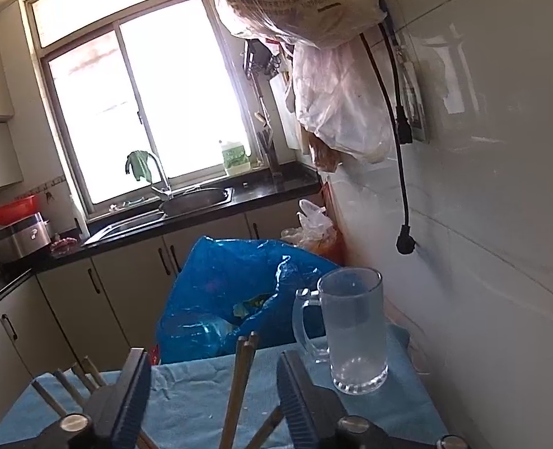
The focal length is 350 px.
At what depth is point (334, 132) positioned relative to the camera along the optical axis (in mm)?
604

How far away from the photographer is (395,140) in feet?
1.812

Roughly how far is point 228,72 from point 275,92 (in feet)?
1.336

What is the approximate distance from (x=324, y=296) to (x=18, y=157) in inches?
88.50

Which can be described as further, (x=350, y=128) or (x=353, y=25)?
(x=350, y=128)

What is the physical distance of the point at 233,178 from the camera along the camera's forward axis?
193.6cm

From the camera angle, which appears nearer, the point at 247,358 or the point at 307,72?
the point at 247,358

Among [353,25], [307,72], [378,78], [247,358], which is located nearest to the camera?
[247,358]

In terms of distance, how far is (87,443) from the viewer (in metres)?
0.061

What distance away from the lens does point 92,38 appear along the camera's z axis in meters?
1.735

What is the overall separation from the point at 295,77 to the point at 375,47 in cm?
16.0

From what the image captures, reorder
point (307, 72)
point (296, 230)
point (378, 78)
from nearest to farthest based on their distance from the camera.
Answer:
1. point (378, 78)
2. point (307, 72)
3. point (296, 230)

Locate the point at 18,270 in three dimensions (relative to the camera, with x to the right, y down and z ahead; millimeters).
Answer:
(-1300, 202, 1379)

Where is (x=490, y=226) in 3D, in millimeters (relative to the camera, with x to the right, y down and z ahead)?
(271, -7, 372)

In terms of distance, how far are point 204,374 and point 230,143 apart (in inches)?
64.74

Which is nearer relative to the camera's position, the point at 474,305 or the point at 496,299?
the point at 496,299

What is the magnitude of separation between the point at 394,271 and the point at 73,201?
6.092 feet

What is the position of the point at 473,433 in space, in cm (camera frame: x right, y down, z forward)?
(35.1, 32.2, 42.7)

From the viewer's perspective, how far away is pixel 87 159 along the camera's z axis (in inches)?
76.42

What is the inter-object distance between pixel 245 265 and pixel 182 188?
129.6 cm

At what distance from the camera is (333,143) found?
1.993ft

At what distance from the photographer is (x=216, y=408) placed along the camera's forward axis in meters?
0.424

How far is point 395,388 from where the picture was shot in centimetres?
39.6
